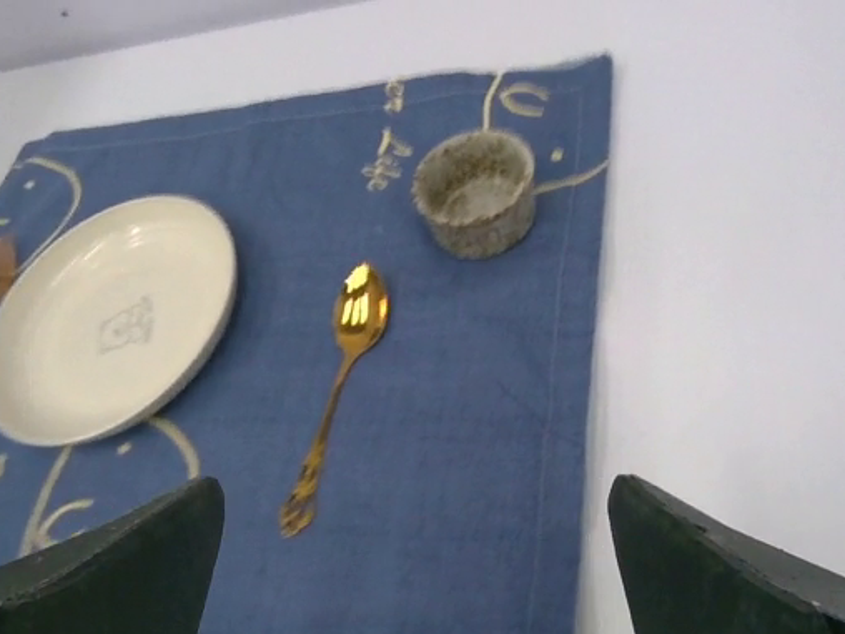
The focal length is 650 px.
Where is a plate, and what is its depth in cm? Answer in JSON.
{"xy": [110, 320], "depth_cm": 46.1}
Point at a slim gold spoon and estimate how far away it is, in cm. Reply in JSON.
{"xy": [4, 253], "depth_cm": 53.8}
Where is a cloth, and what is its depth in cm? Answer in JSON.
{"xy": [424, 591], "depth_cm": 31.2}
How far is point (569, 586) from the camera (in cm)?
29.3
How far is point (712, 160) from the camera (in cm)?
37.9
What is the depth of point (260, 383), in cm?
39.8
